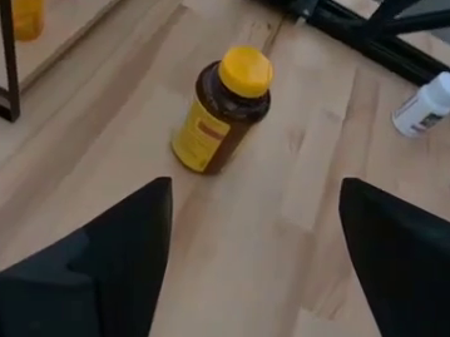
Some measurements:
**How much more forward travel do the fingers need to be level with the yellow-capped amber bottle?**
236mm

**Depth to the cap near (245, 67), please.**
343mm

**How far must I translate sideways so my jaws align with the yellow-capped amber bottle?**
left 8mm

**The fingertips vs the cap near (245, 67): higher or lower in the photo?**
lower

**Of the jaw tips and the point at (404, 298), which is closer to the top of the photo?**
the jaw tips

